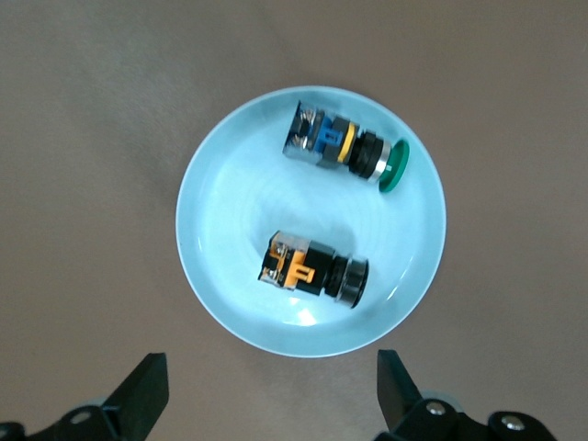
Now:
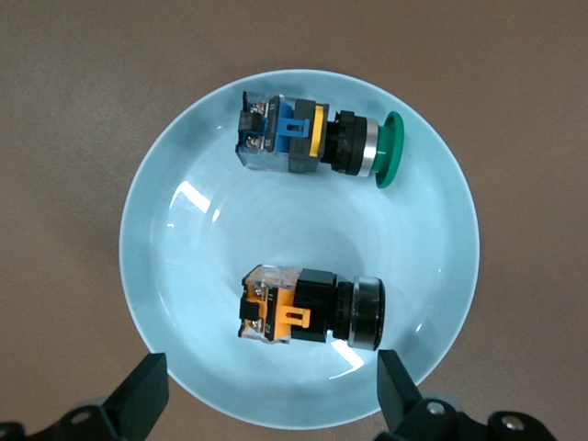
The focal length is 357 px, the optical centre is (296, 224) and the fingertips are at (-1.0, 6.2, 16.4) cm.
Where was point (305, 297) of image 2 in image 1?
[312, 261]
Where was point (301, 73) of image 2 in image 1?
[343, 94]
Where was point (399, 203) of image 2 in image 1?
[391, 207]
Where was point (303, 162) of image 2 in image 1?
[331, 162]
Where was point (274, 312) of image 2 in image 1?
[288, 267]
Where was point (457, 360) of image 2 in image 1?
[406, 330]
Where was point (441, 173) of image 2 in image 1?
[428, 191]
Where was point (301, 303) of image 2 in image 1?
[309, 264]
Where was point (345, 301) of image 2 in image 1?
[340, 270]
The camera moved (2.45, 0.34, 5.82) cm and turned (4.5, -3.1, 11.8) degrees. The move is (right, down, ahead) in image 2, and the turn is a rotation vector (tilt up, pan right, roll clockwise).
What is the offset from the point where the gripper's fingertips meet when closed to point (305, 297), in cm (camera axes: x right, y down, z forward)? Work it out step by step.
Same point in image 1: (312, 261)
Lens distortion: small
With the camera's turn undone = (312, 261) rotated by (-4.5, 3.1, -11.8) degrees = (342, 284)
Disparity in x = 342 − 305 = 37 px
Pixels from centre = 342 − 296 = 46 px
Depth = (focal length × move right − pixels from centre × move ahead) ÷ disparity = (357 × 2.45 − 46 × 5.82) ÷ 37 = (874.65 − 267.72) ÷ 37 = 606.93 ÷ 37 = 16.4 cm
Right of the camera = (x − centre x) × depth ÷ focal length = (305 − 296) × 16.4 ÷ 357 = 0.4 cm
Down from the camera = (y − centre y) × depth ÷ focal length = (297 − 224) × 16.4 ÷ 357 = 3.4 cm
Offset = (right, down, depth) − fingertips = (0.4, 3.4, 16.4) − (-1.0, 6.2, 16.4) = (1.4, -2.8, 0.0) cm
If I closed now, would that point be between the fingertips? no
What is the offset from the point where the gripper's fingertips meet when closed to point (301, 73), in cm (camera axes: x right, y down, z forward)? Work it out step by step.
Same point in image 1: (343, 94)
Lens distortion: small
With the camera's turn undone = (343, 94) rotated by (-4.5, 3.1, -11.8) degrees = (337, 115)
Disparity in y = 115 − 73 = 42 px
Pixels from centre = 115 − 224 = -109 px
Depth = (focal length × move down − pixels from centre × move ahead) ÷ disparity = (357 × 0.34 − (-109) × 5.82) ÷ 42 = (121.38 − (-634.38)) ÷ 42 = 755.76 ÷ 42 = 18.0 cm
Right of the camera = (x − centre x) × depth ÷ focal length = (301 − 296) × 18.0 ÷ 357 = 0.3 cm
Down from the camera = (y − centre y) × depth ÷ focal length = (73 − 224) × 18.0 ÷ 357 = -7.6 cm
Offset = (right, down, depth) − fingertips = (0.3, -7.6, 18.0) − (-1.0, 6.2, 16.4) = (1.3, -13.8, 1.6) cm
If I closed now, would that point be between the fingertips? no
